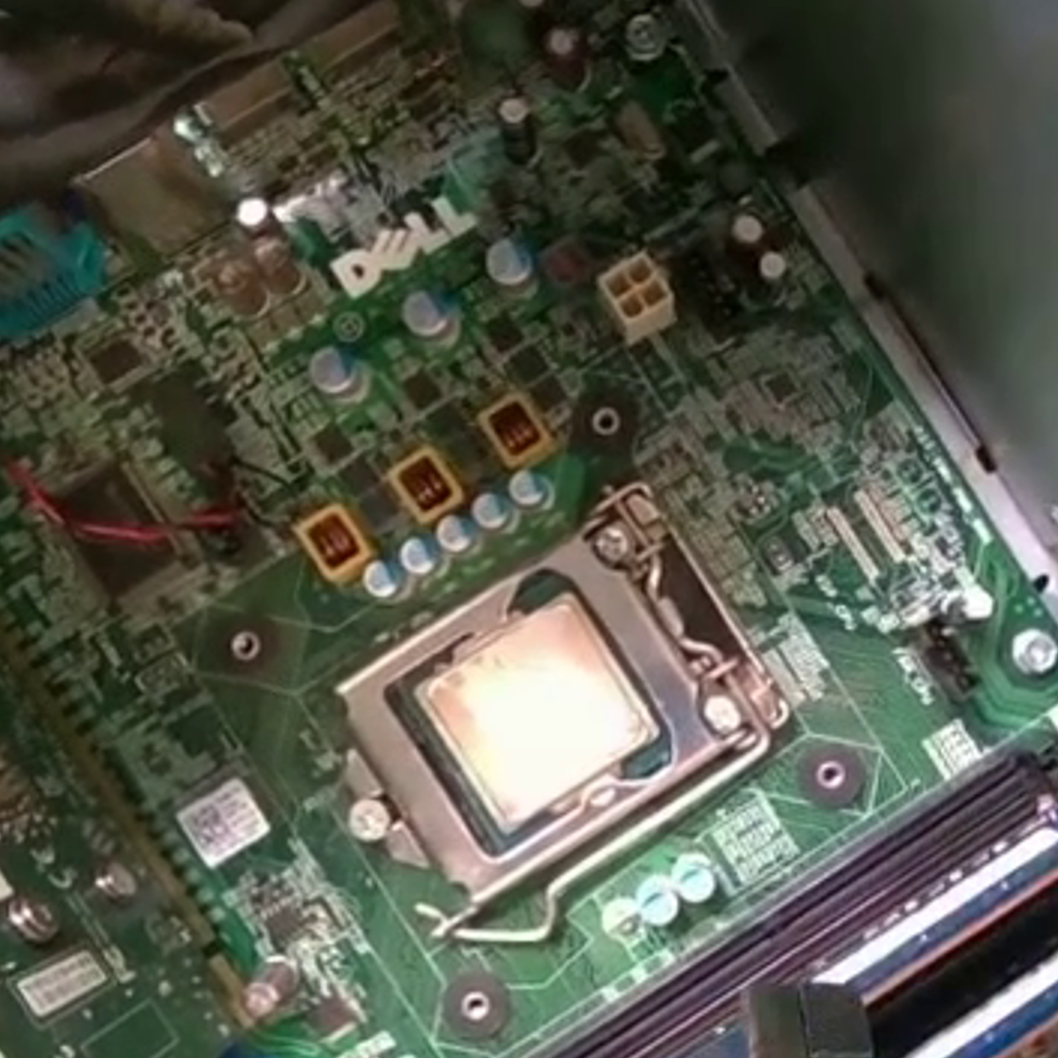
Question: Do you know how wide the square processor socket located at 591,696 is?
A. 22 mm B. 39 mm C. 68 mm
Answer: C. 68 mm

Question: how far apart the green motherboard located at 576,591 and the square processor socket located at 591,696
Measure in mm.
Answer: 19 mm.

